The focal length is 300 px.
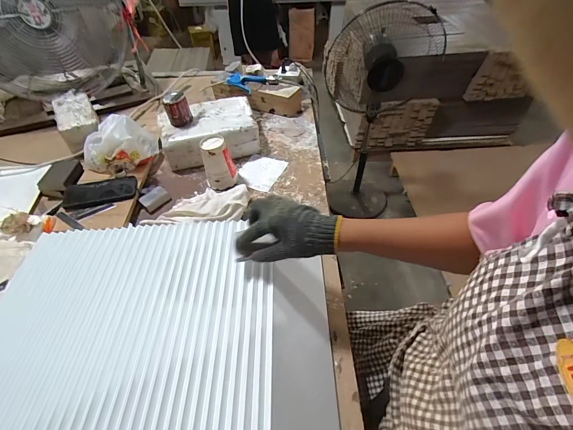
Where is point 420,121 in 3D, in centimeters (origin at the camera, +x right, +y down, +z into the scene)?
(81.3, -57.0, 185.8)

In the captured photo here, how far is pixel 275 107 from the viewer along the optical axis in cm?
102.4

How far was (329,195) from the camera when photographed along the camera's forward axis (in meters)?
1.737

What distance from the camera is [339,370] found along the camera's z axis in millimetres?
489

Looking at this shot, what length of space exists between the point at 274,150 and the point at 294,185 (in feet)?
0.540

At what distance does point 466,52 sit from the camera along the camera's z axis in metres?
1.640

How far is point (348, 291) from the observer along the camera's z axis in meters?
1.443

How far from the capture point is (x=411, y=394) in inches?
12.61

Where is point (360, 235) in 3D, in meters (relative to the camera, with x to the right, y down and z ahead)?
(0.105, 0.030, 0.430)

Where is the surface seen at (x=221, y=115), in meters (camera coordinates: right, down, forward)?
(-0.187, -0.283, 0.862)

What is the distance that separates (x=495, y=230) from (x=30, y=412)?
65.5 centimetres

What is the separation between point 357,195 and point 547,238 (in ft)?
5.321

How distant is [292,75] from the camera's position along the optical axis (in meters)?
1.147

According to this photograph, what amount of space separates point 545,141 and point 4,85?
9.135ft

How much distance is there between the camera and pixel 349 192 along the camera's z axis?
1771 millimetres

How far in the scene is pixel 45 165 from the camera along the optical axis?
887 millimetres

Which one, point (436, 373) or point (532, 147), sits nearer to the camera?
point (436, 373)

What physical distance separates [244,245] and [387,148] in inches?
67.31

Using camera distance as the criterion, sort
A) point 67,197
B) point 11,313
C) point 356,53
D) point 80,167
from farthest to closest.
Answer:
point 356,53 > point 80,167 > point 67,197 > point 11,313

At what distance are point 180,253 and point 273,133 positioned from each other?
0.531 metres

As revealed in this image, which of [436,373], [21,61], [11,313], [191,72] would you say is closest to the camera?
[436,373]

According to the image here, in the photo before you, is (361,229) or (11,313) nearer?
(361,229)

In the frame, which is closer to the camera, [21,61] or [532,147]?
[21,61]
